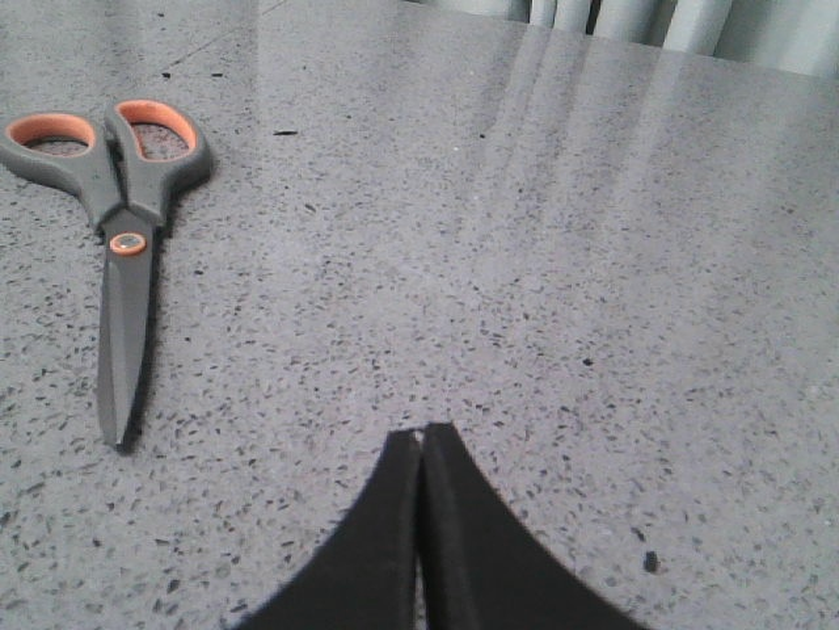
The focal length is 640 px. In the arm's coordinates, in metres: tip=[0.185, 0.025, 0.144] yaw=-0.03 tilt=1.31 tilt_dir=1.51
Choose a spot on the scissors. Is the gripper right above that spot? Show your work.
Scissors: pixel (129, 219)
Where the gripper would land: (410, 595)
Gap right in the picture ≈ -0.100 m
Gap up in the picture ≈ 0.126 m
Picture right, in the arm's axes = (cos(yaw), sin(yaw)) = (cos(-0.03), sin(-0.03)) = (1.000, -0.030)
Picture up, in the arm's axes = (-sin(yaw), cos(yaw)) = (0.030, 1.000)
Move = gap right · picture right + gap up · picture up = -0.100 · (1.000, -0.030) + 0.126 · (0.030, 1.000) = (-0.096, 0.129) m
Goal = tip + move = (0.185, 0.025) + (-0.096, 0.129) = (0.089, 0.154) m
Length of the move = √((-0.096)² + 0.129²) = 0.161 m
Lined up (within 0.02 m)? 0.161 ≥ 0.02, so no
